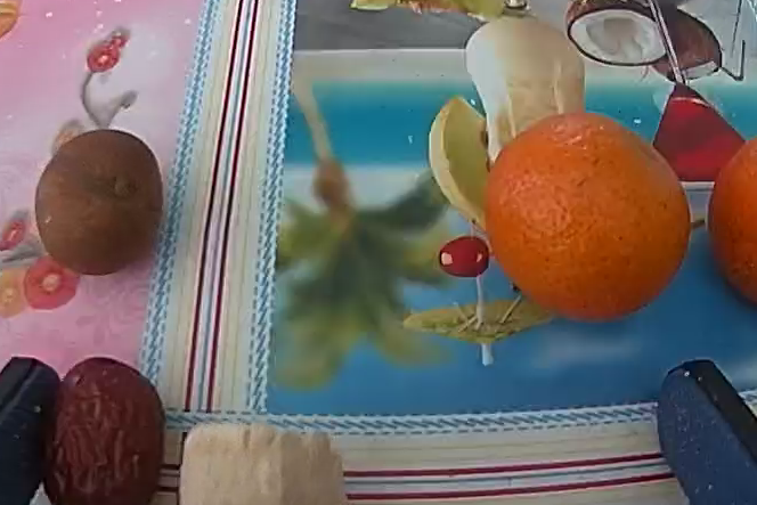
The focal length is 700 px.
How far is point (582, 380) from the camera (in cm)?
11.3
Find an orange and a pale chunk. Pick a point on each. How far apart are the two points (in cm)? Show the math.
Orange: at (585, 209), depth ≈ 10.1 cm
Pale chunk: at (250, 482), depth ≈ 8.3 cm
Difference in the image plane ≈ 5.9 cm
Depth difference = 10.1 - 8.3 = 1.8 cm
Straight-line distance = sqrt(difference in the image plane^2 + depth difference^2) = sqrt(5.9^2 + 1.8^2) = 6.2 cm
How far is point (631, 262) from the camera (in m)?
0.101
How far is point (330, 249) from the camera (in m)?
0.127
